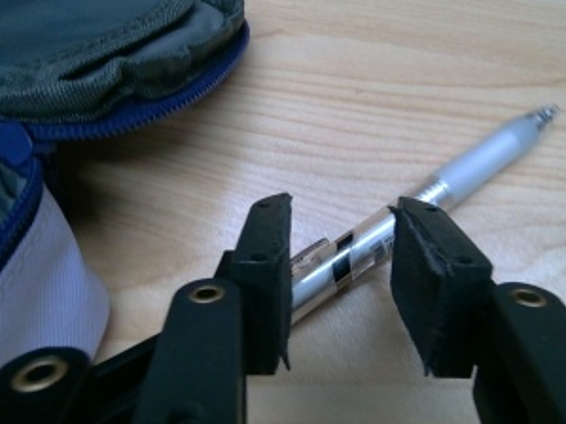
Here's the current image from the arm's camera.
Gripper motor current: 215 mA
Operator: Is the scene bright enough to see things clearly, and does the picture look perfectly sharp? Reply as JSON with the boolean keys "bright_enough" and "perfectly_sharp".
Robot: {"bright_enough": true, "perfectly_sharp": false}
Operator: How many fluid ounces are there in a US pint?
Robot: There are 16 US fluid ounces in a US pint.
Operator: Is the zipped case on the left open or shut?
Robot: The case on the left is open.
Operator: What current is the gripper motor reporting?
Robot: 215 mA
Operator: ok so the pen at (477,161) and the open case at (2,133), which one is further away from the camera in this shot
Robot: the pen
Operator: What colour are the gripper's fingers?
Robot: Black
